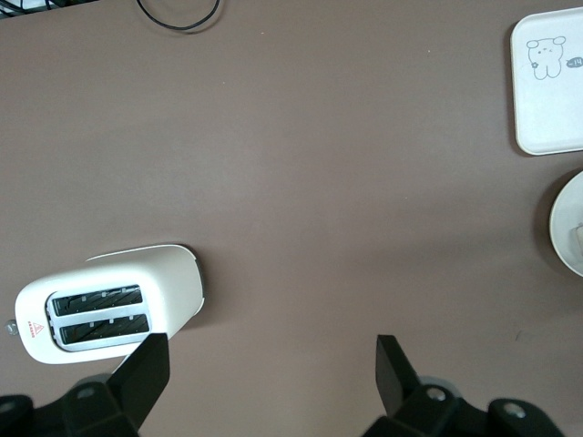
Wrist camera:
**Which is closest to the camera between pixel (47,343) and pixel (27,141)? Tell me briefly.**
Comparing pixel (47,343) with pixel (27,141), the nearer to the camera is pixel (47,343).

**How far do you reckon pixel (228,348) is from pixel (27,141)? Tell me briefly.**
distance from pixel (228,348) to pixel (27,141) is roughly 51.7 centimeters

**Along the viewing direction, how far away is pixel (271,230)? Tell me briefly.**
In camera coordinates, pixel (271,230) has a depth of 61.9 centimeters.

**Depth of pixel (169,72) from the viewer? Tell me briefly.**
From the lens, pixel (169,72) is about 60.1 centimeters away.

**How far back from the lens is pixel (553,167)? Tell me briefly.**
In this image, the depth of pixel (553,167) is roughly 58.5 centimeters.

